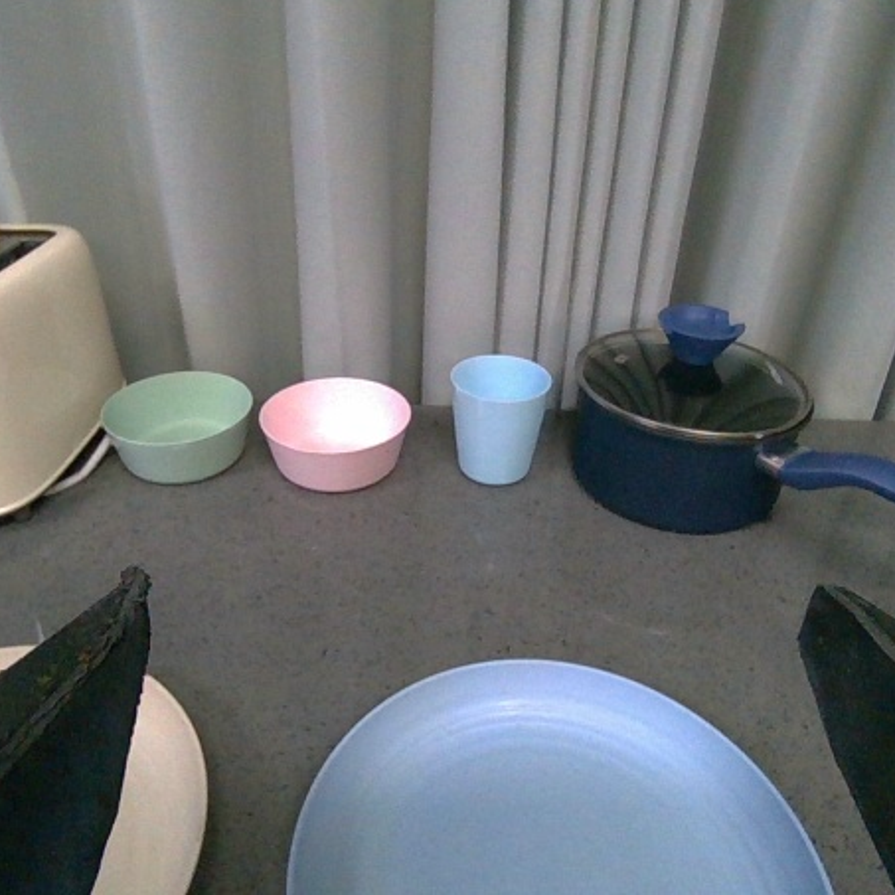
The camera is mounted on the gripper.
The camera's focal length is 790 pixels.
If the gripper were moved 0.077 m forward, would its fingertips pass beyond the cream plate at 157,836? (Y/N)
N.

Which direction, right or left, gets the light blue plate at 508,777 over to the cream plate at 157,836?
Left.

